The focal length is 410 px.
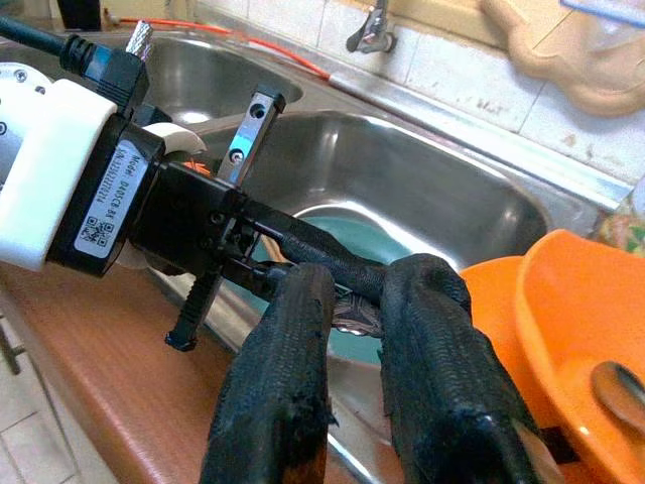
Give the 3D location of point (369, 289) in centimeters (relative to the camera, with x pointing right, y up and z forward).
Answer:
(1.6, -1.8, 13.9)

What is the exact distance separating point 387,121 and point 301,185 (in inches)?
5.98

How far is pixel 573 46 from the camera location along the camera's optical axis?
1.499 ft

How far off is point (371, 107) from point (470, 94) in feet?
0.457

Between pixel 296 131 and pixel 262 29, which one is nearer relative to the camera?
pixel 296 131

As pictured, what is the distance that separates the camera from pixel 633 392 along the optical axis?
23.5 centimetres

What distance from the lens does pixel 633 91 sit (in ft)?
1.432

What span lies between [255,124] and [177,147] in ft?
0.104

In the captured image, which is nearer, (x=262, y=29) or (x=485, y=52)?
(x=485, y=52)

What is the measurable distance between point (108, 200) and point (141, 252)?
4.9cm

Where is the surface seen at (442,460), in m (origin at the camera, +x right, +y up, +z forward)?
(0.017, -0.032, 0.058)

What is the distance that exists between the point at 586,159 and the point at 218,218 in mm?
516

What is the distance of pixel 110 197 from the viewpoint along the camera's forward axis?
11.1 cm

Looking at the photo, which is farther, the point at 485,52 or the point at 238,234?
the point at 485,52

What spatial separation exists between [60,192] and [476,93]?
57.2cm

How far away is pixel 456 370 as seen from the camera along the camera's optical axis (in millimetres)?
62

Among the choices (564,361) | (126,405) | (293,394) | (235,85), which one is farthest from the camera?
(235,85)

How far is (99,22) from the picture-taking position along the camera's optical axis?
0.719m

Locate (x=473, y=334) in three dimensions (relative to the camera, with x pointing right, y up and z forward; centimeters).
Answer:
(2.6, -1.7, 7.0)

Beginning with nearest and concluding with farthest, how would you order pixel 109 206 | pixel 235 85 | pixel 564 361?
pixel 109 206
pixel 564 361
pixel 235 85

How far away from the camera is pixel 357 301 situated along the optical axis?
13.9 centimetres

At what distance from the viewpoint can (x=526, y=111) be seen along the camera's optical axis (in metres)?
0.527

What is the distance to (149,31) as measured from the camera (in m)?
0.166
